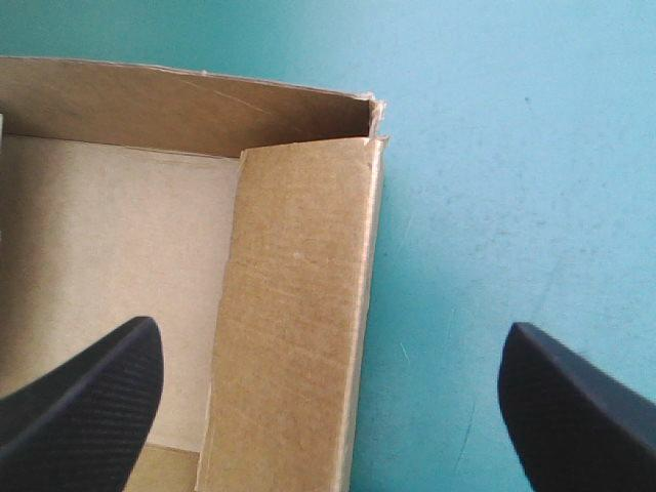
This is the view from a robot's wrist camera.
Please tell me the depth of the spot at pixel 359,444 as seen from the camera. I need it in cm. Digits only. 29.3
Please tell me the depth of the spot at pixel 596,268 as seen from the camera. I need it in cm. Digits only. 28.0
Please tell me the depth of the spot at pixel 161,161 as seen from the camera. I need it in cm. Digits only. 31.5
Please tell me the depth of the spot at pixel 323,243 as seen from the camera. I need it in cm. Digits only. 20.6
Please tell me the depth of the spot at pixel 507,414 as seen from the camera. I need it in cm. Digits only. 11.8
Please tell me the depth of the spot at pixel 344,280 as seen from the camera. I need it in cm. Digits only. 19.6
